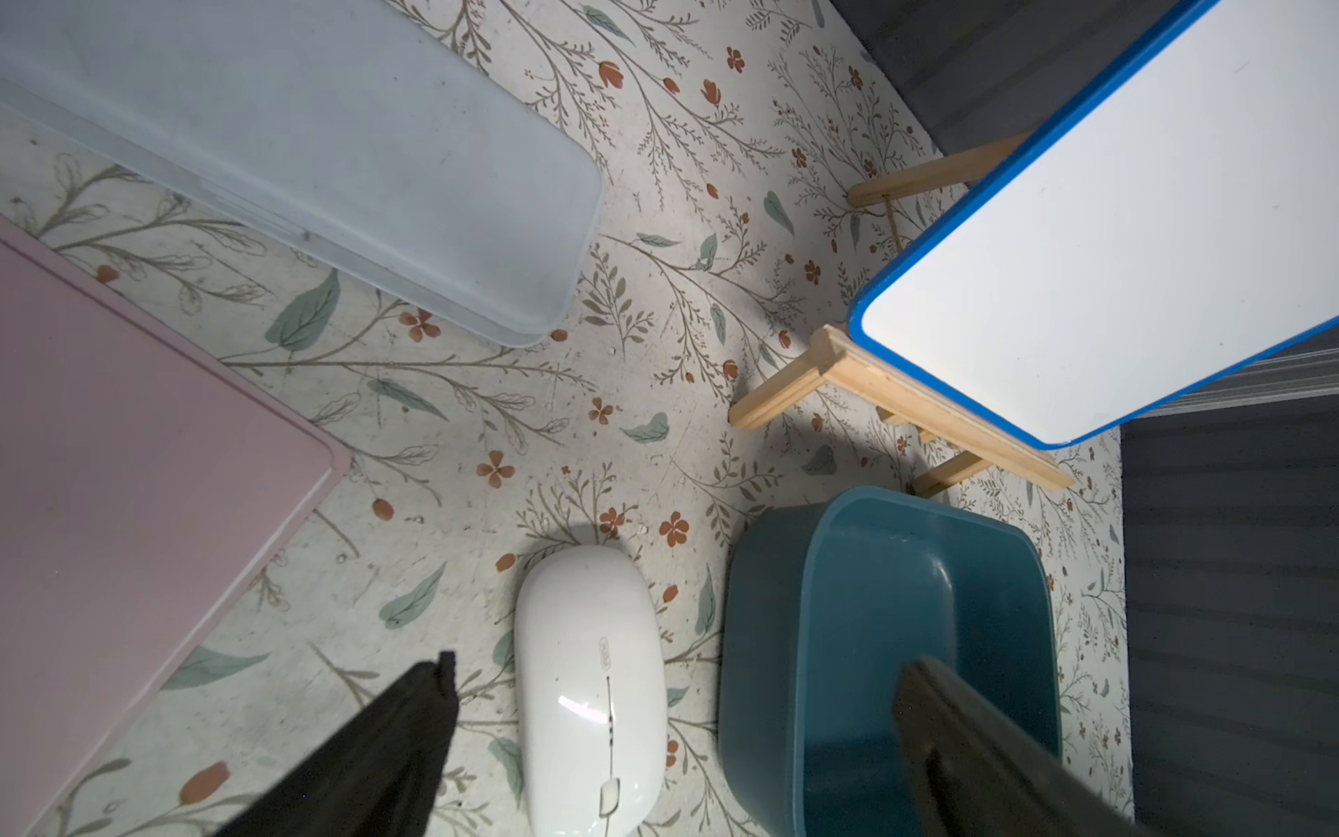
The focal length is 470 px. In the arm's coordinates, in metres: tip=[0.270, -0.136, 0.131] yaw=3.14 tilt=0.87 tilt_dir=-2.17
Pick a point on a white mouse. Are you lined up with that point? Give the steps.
White mouse: pixel (588, 635)
Going straight down, the gripper lands at: (519, 611)
Gap right in the image ~ 0.023 m
Gap up in the image ~ -0.009 m
Image right, in the arm's axes = (cos(yaw), sin(yaw)) = (cos(3.14), sin(3.14)) = (-1.000, 0.002)
Image up, in the arm's axes = (-sin(yaw), cos(yaw)) = (-0.002, -1.000)
Move = gap right * image right + gap up * image up = 0.023 * (-1.000, 0.002) + (-0.009) * (-0.002, -1.000) = (-0.023, 0.009) m
New position = tip + move = (0.270, -0.136) + (-0.023, 0.009) = (0.247, -0.127) m
Distance to move = sqrt((-0.023)**2 + 0.009**2) = 0.025 m
Lined up (within 0.02 m)? 0.025 >= 0.02, so no
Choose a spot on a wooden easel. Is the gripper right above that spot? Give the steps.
Wooden easel: pixel (834, 361)
Going straight down, the gripper lands at: (519, 611)
Gap right in the image ~ 0.104 m
Gap up in the image ~ 0.092 m
Image right, in the arm's axes = (cos(yaw), sin(yaw)) = (cos(3.14), sin(3.14)) = (-1.000, 0.002)
Image up, in the arm's axes = (-sin(yaw), cos(yaw)) = (-0.002, -1.000)
Move = gap right * image right + gap up * image up = 0.104 * (-1.000, 0.002) + 0.092 * (-0.002, -1.000) = (-0.104, -0.092) m
New position = tip + move = (0.270, -0.136) + (-0.104, -0.092) = (0.166, -0.228) m
Distance to move = sqrt((-0.104)**2 + (-0.092)**2) = 0.139 m
Lined up (within 0.02 m)? 0.139 >= 0.02, so no
